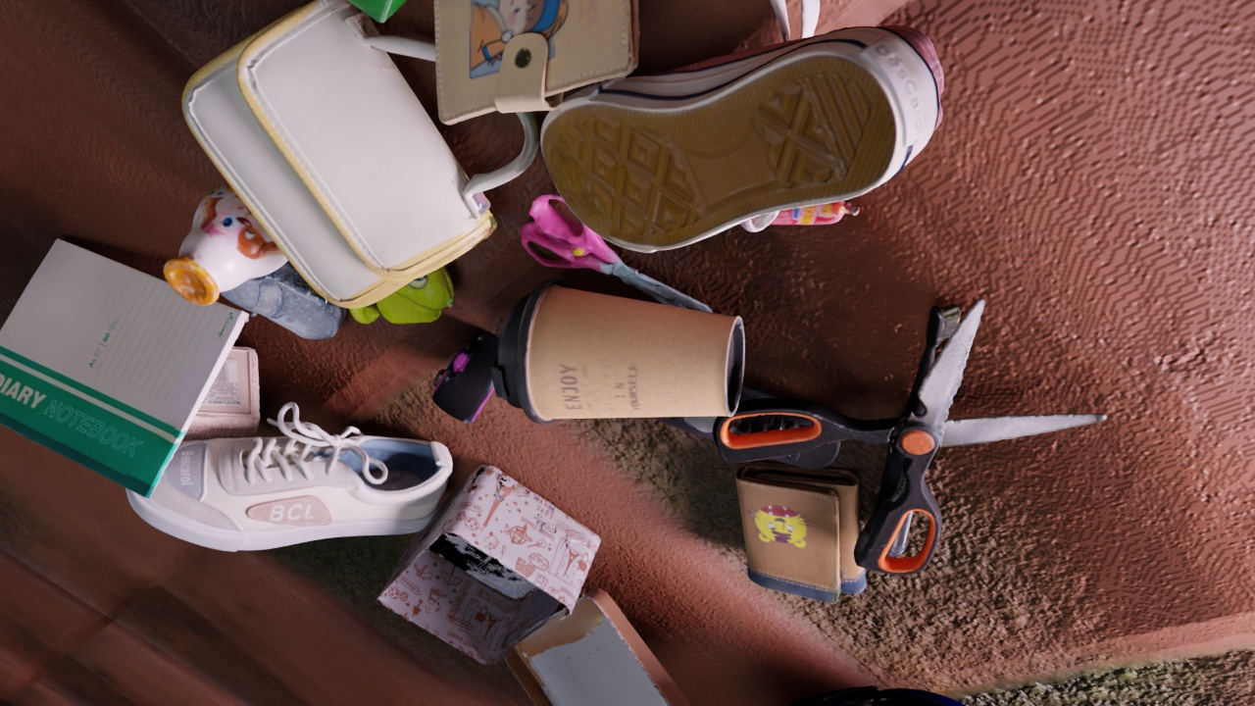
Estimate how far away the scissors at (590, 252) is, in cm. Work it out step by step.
Edge pixels: (541, 195), (697, 310)
Actual size across the view ≈ 12.2 cm
Apparent size = √((697 − 541)² + (310 − 195)²) = 194 px
Focal length ≈ 900 px
Depth = focal length × actual size ÷ apparent size = 900 × 12.2 ÷ 194 = 56.6 cm
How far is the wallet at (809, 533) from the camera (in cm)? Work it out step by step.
Edge pixels: (801, 468), (801, 596)
Actual size across the view ≈ 9.4 cm
Apparent size = 596 − 468 = 128 px
Depth = focal length × actual size ÷ apparent size = 900 × 9.4 ÷ 128 = 66.1 cm
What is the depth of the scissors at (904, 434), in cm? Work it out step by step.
Edge pixels: (715, 439), (1101, 417)
Actual size across the view ≈ 23.8 cm
Apparent size = √((1101 − 715)² + (439 − 417)²) = 387 px
Depth = focal length × actual size ÷ apparent size = 900 × 23.8 ÷ 387 = 55.3 cm
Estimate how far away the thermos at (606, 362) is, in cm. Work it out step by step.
Edge pixels: (499, 354), (745, 354)
Actual size across the view ≈ 15.3 cm
Apparent size = 745 − 499 = 246 px
Depth = focal length × actual size ÷ apparent size = 900 × 15.3 ÷ 246 = 56.0 cm
